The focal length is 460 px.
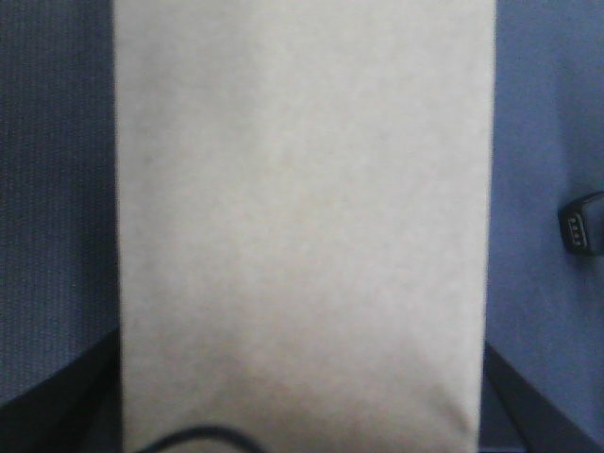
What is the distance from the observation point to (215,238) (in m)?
0.07

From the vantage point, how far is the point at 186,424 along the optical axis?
7.1cm

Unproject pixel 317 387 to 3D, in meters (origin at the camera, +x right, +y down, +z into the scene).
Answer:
(0.004, 0.027, 0.070)

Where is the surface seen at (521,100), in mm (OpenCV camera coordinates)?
(153, -73, 317)

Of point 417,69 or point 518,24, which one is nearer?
point 417,69

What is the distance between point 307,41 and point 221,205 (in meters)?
0.03

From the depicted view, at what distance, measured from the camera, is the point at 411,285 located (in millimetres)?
71

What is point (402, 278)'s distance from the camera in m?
0.07

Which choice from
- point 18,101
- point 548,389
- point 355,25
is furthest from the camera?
point 548,389

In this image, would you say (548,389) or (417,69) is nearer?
(417,69)

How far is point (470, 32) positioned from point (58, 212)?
0.15 metres

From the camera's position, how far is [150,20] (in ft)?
0.23

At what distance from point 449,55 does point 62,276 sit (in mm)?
146

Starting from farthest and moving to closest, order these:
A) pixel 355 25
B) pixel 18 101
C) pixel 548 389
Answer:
1. pixel 548 389
2. pixel 18 101
3. pixel 355 25

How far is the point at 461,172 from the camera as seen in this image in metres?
0.07

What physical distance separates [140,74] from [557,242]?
1.060 feet

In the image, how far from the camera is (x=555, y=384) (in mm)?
304

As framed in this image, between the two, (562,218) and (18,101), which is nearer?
(18,101)

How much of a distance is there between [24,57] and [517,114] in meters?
0.29

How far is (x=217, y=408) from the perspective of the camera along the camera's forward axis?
0.232 feet

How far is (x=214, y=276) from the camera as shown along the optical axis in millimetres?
71

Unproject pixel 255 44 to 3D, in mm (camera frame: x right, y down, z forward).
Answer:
(-6, -24, 69)

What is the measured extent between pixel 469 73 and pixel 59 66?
0.15m
